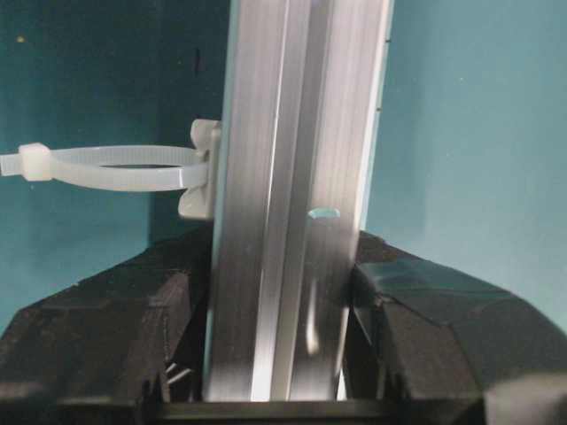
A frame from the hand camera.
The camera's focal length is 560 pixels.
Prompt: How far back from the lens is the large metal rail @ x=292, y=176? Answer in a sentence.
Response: The camera sees the large metal rail @ x=292, y=176 at a depth of 11.1 cm.

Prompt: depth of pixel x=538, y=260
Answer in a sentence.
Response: The camera is separated from pixel x=538, y=260 by 17.6 cm.

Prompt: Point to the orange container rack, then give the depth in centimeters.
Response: No orange container rack in view, so I can't say.

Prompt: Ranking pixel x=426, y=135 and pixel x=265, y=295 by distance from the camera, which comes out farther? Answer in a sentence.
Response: Of the pair pixel x=426, y=135 and pixel x=265, y=295, the one farther out is pixel x=426, y=135.

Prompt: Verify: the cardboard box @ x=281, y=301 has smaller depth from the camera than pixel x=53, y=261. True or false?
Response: I'd need a view that shows the cardboard box, and this one doesn't.

